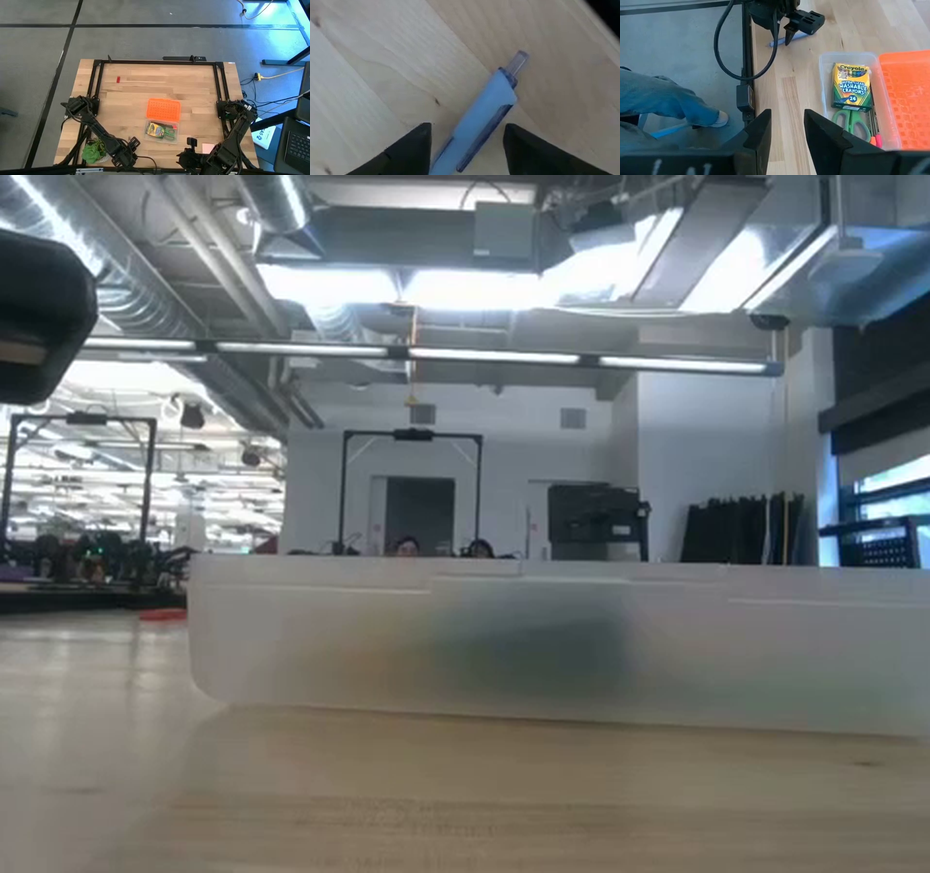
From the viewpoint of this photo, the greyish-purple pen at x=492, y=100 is 9.9 cm away.
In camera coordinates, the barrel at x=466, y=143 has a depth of 10.5 cm.
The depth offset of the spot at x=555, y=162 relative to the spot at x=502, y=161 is -3.9 cm.
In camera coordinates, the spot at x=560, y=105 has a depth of 10.4 cm.
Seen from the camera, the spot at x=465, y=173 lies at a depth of 11.0 cm.
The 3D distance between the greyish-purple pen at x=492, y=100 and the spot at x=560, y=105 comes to 3.0 cm.
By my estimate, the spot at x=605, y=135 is 10.4 cm from the camera.
